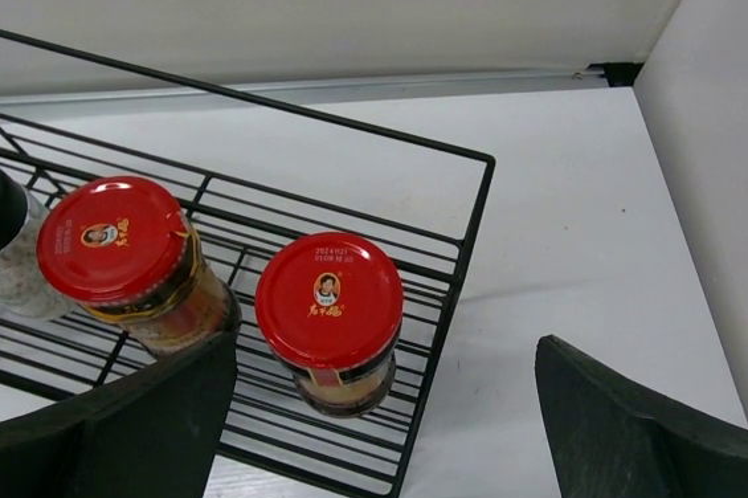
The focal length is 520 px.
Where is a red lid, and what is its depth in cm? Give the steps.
Pixel: (328, 290)
Endpoints: (256, 301), (403, 301)
Apparent span = 403 - 256 = 147 px
Real span ~ 6.4 cm
Distance from the camera = focal length * real span / apparent span = 520 * 6.4 / 147 = 22.6 cm
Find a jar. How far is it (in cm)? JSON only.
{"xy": [119, 247], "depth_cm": 23.4}
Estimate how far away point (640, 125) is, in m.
0.619
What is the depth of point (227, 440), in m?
0.464
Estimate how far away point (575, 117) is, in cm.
61.9
